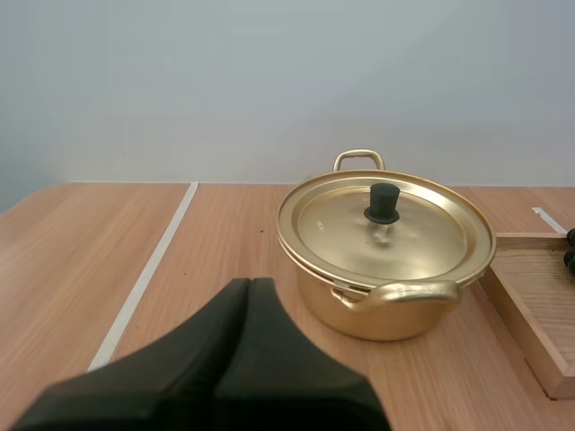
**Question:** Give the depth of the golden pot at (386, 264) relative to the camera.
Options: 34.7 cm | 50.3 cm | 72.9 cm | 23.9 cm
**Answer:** 23.9 cm

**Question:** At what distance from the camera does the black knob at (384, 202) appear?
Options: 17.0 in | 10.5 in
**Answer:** 10.5 in

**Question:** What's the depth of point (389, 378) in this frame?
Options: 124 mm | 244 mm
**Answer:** 244 mm

